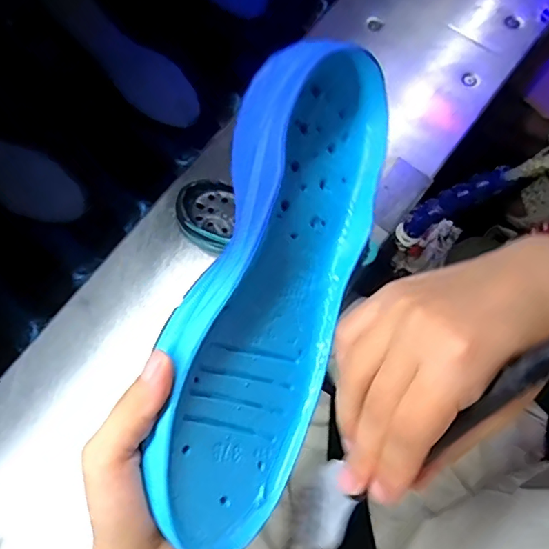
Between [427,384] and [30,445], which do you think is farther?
[30,445]

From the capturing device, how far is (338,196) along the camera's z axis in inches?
11.26

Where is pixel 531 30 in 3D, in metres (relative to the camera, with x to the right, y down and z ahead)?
(0.327, -0.310, 0.668)

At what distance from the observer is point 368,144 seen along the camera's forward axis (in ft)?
0.947

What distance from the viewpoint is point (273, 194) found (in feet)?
0.767

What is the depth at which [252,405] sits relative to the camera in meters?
0.258

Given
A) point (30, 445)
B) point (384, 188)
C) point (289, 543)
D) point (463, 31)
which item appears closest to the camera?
point (289, 543)

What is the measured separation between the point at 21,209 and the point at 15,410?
24.7 centimetres

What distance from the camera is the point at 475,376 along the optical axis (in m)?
0.185

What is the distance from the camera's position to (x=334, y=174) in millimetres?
284

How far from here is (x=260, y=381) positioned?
26.2 centimetres

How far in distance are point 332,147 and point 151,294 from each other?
0.334 metres

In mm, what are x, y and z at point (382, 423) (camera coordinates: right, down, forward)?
(44, 61, 202)

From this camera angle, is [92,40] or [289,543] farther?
[92,40]

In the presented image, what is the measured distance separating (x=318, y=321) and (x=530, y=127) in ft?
2.641

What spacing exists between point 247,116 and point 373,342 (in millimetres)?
128

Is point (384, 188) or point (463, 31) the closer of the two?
point (384, 188)

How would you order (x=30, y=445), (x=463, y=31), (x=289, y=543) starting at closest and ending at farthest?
(x=289, y=543) → (x=30, y=445) → (x=463, y=31)

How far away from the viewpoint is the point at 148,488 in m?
0.213

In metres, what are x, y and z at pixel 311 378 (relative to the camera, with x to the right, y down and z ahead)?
(0.021, 0.059, 0.281)

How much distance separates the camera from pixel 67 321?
544 millimetres

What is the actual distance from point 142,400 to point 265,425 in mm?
80

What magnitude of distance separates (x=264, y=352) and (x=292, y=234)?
6.4cm
